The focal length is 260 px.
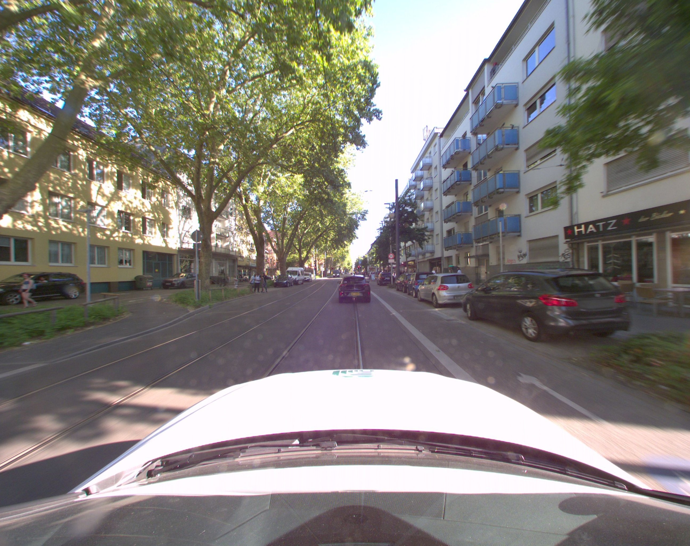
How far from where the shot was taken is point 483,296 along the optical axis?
7.63 meters

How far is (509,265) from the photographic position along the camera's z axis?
17574 millimetres

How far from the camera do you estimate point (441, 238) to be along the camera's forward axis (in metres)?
30.5

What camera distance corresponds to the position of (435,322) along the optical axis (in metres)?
8.06

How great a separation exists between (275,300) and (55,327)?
349 inches

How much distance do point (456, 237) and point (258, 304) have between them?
58.6 feet

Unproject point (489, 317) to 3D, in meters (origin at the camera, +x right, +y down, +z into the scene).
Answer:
(4.01, 1.30, 7.42)

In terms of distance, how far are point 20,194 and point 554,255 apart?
72.9ft

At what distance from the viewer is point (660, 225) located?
895 centimetres

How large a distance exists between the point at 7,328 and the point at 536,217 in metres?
21.6

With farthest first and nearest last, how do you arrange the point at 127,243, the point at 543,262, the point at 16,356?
the point at 127,243 > the point at 543,262 > the point at 16,356

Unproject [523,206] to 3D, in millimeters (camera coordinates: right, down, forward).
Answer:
(10783, -3968, 16048)

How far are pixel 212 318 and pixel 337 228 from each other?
44437 mm

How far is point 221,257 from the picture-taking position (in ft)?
137

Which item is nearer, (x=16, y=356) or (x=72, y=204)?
(x=16, y=356)

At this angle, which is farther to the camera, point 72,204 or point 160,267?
point 160,267

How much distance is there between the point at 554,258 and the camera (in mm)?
13795

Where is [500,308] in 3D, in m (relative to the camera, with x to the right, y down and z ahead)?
(3.97, 0.96, 6.79)

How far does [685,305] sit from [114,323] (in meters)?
18.6

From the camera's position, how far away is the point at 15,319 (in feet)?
25.5

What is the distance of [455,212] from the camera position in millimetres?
23181

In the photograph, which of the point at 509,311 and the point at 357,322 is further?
the point at 357,322

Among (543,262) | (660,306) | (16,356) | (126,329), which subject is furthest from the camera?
(543,262)
